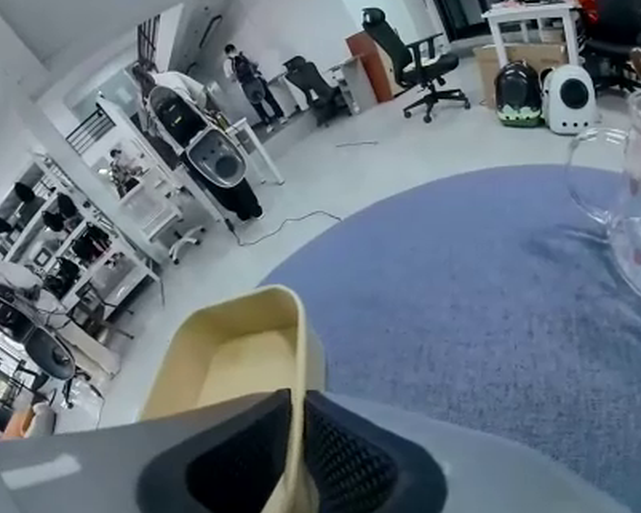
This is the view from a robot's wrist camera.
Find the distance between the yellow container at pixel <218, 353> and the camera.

Relative to the camera, the yellow container at pixel <218, 353> sits at a depth of 0.5 ft.

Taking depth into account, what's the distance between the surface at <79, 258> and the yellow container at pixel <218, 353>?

The segment joining the surface at <79, 258> and the yellow container at pixel <218, 353> has a length of 9.6 ft.

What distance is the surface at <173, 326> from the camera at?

The depth of the surface at <173, 326> is 5.1 ft.

